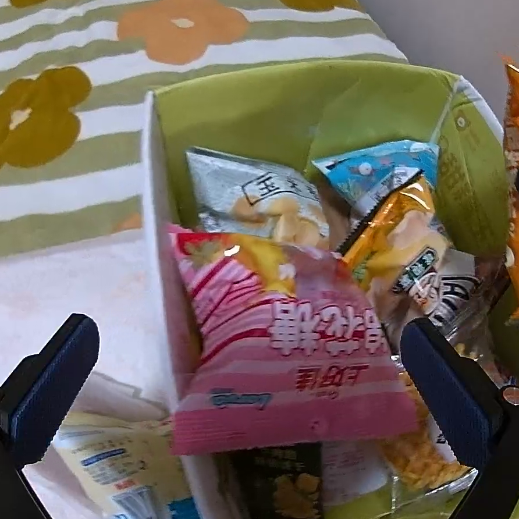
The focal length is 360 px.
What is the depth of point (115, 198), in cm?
52.2
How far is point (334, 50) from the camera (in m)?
0.742
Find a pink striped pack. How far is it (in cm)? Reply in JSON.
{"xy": [280, 343], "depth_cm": 14.3}
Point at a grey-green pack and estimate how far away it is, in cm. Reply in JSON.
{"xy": [256, 198], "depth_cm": 23.4}
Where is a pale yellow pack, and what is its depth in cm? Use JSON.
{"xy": [134, 494], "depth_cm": 13.5}
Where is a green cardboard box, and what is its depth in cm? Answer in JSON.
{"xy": [245, 105], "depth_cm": 23.7}
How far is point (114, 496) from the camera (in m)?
0.133
